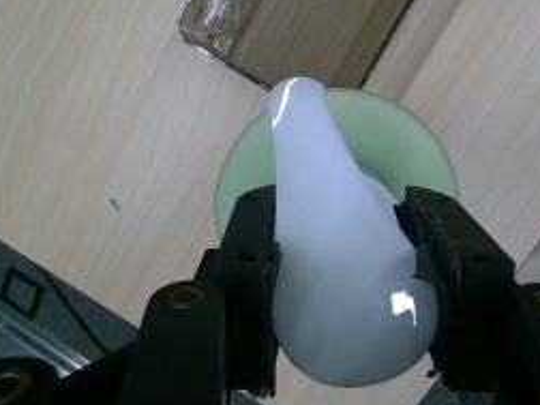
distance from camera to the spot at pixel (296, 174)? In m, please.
0.104m or so.

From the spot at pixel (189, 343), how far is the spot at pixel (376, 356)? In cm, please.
Approximately 3.7cm.

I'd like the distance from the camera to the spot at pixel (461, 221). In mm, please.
Roughly 91mm.

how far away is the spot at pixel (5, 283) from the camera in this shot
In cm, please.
It's roughly 129.6cm from the lens.

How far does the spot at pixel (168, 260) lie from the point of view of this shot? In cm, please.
Roughly 50.4cm from the viewpoint.

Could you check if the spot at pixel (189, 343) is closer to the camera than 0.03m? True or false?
false

